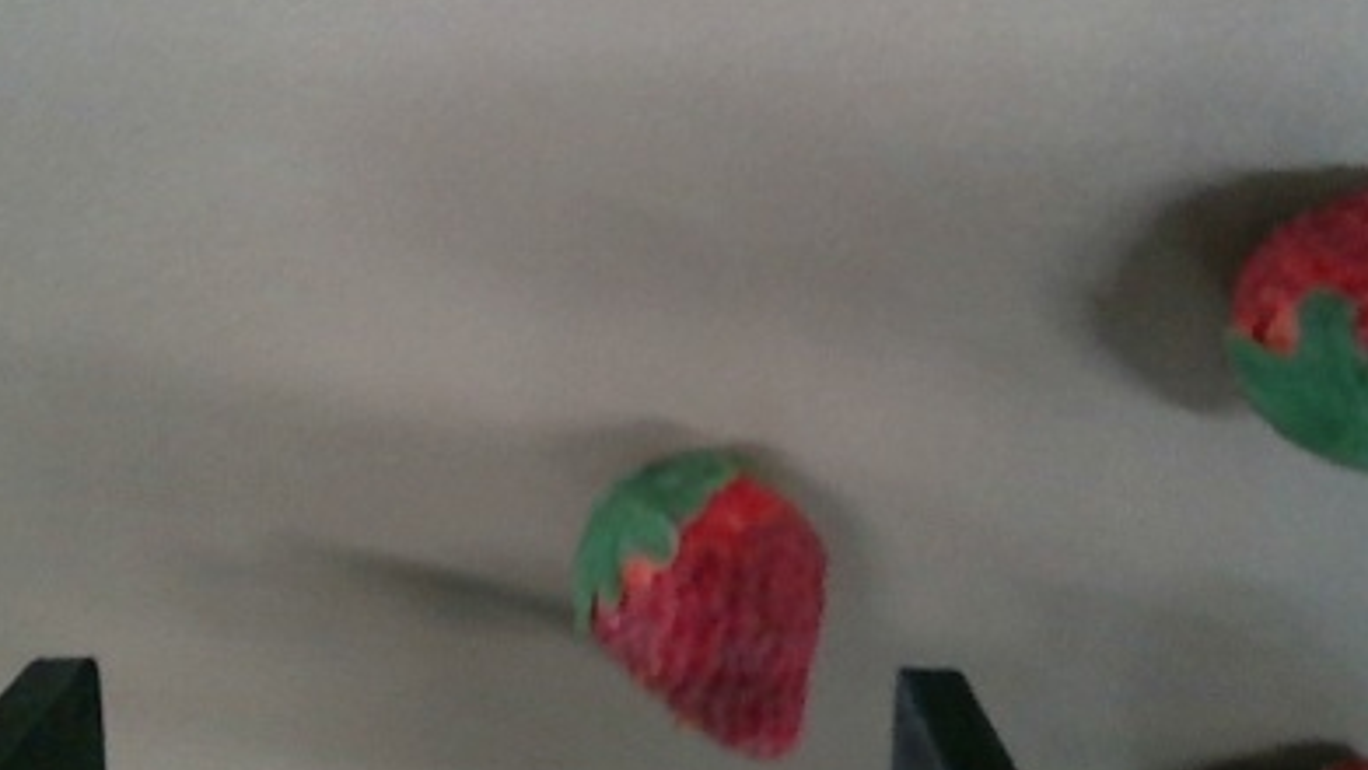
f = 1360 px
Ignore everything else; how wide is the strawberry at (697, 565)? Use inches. The strawberry at (697, 565): about 1.3 inches.
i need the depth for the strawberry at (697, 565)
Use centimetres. Its depth is about 16.5 centimetres.
